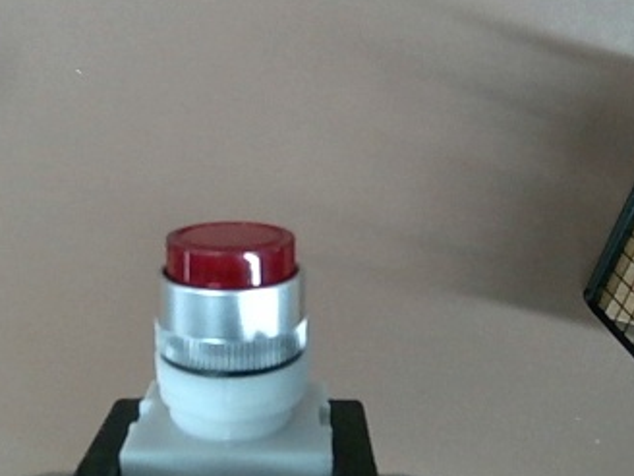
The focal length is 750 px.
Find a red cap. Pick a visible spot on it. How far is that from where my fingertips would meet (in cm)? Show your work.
Where the fingertips would meet: pixel (235, 467), depth ≈ 16.4 cm
Red cap: pixel (223, 254), depth ≈ 12.7 cm
Ahead = object depth - fingertip depth = 12.7 - 16.4 = -3.7 cm
Right of the fingertips ≈ 0.0 cm
Down from the fingertips ≈ -5.0 cm
Straight-line distance = √(ahead² + right² + down²) = √((-3.7)² + 0.0² + (-5.0)²) = 6.2 cm
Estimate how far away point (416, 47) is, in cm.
43.5
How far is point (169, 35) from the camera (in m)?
0.43
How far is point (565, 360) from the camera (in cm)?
50.3
